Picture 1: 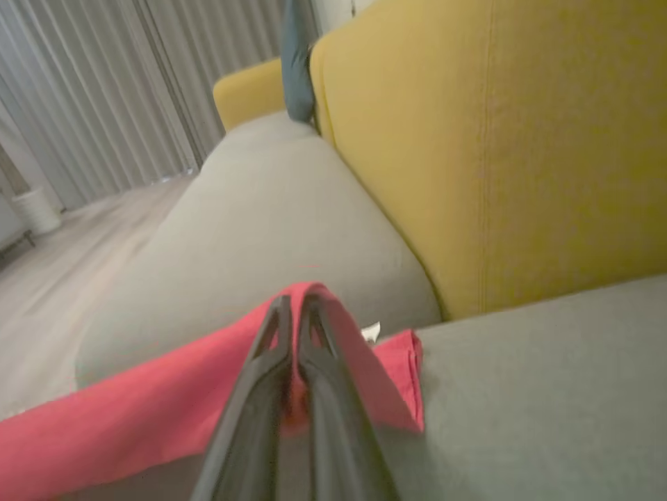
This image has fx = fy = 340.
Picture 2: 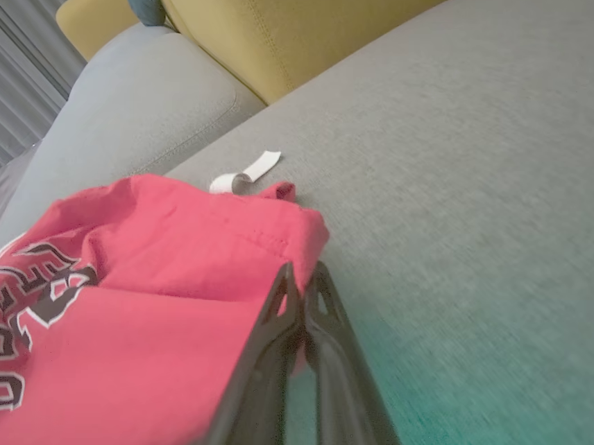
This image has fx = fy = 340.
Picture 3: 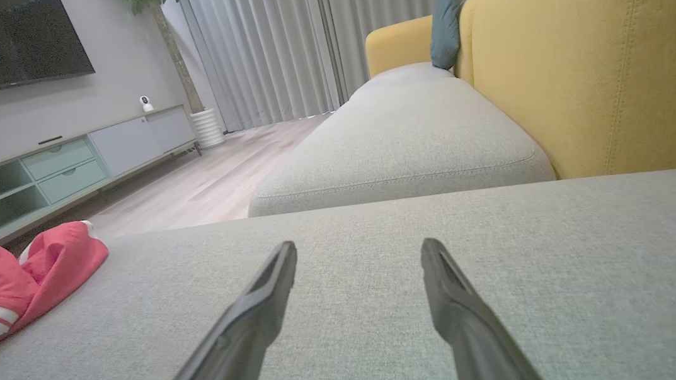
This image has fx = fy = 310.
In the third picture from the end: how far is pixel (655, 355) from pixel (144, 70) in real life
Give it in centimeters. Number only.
377.0

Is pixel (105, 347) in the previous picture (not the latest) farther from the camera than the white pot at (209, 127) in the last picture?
Nope

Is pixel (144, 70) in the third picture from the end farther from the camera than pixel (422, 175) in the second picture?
Yep

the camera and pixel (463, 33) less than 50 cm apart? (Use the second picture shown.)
Yep

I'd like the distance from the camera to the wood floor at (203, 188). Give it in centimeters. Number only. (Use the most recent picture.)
203.3

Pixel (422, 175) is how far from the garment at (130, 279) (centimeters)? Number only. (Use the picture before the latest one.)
18.6

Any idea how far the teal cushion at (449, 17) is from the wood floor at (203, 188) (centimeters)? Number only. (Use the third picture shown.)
167.9

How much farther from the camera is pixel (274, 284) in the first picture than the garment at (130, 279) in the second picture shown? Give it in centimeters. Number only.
26.7

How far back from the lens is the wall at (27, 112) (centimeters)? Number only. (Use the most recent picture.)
213.1

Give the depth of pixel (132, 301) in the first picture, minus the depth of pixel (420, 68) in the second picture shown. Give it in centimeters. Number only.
24.5

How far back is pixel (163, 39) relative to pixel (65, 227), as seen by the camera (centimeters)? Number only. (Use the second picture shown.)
93.5

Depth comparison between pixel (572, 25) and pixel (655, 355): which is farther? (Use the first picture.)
pixel (572, 25)

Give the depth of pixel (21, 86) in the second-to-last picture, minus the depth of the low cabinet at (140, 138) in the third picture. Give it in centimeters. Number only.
45.8

